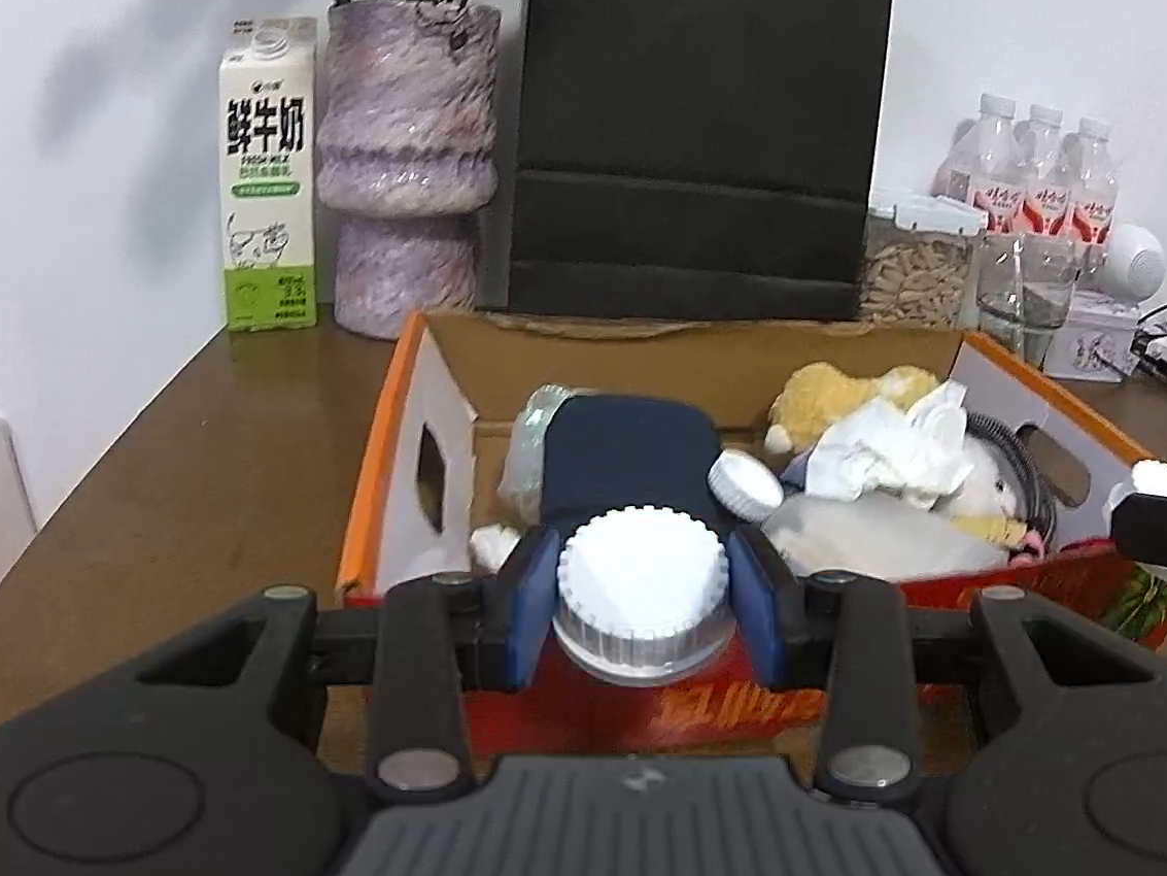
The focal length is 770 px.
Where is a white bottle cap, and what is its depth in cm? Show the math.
Location: (742, 481)
Edges: (717, 458), (771, 513)
Size in pixels = √((771 − 717)² + (513 − 458)²) = 77 px
Actual size ≈ 2.9 cm
Depth = focal length × actual size ÷ size in pixels = 770 × 2.9 ÷ 77 = 29.0 cm
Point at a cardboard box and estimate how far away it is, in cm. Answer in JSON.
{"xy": [460, 374], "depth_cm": 40.3}
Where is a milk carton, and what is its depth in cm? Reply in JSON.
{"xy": [267, 76], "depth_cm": 47.3}
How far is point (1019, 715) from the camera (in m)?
0.064
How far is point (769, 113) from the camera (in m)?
0.516
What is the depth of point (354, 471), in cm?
37.2
